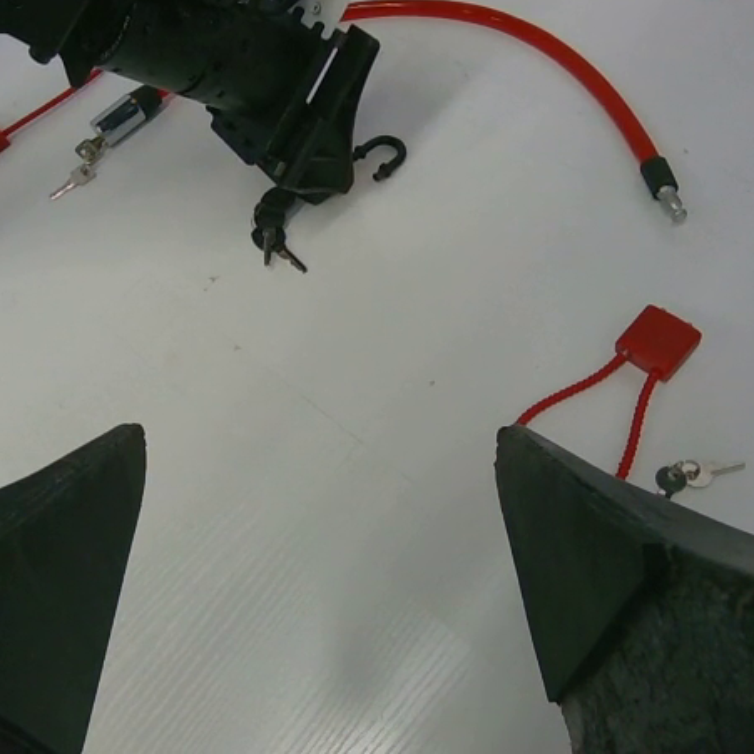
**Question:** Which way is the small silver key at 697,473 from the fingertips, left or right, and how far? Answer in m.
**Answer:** 0.20m right.

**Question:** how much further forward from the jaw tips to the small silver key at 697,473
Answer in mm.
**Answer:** 92mm ahead.

